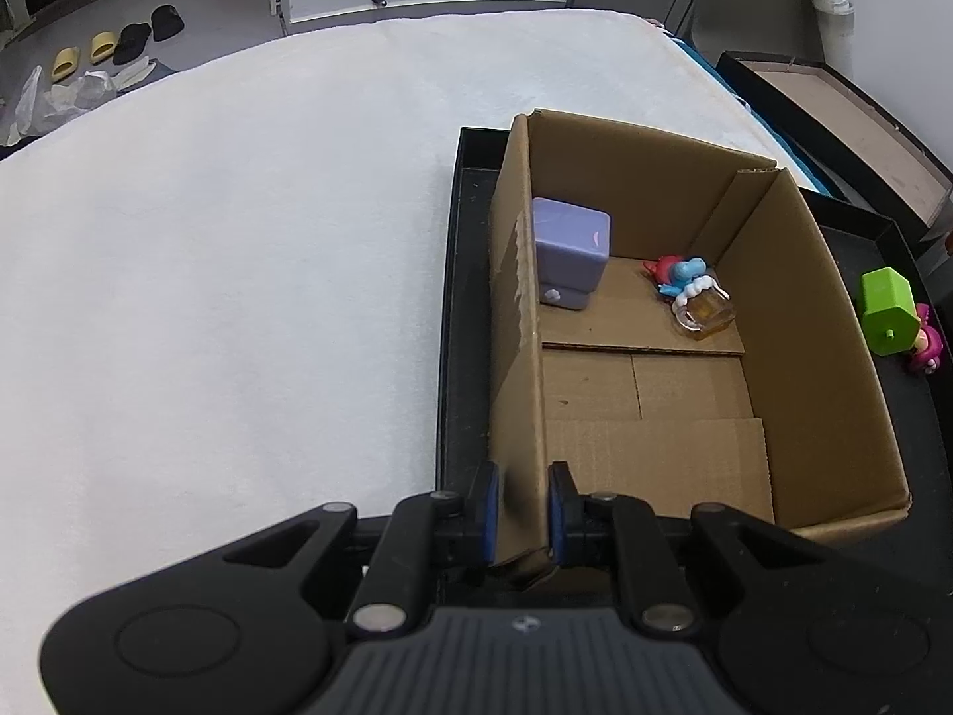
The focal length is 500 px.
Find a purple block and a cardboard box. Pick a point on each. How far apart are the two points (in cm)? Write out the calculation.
Purple block: at (570, 252), depth ≈ 23.8 cm
Cardboard box: at (854, 391), depth ≈ 18.8 cm
Offset across the image ≈ 14.4 cm
Depth offset = 23.8 - 18.8 = 5.0 cm
Total distance = sqrt(offset across the image^2 + depth offset^2) = sqrt(14.4^2 + 5.0^2) = 15.2 cm
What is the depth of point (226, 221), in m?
0.271
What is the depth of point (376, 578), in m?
0.067
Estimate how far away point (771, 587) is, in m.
0.060
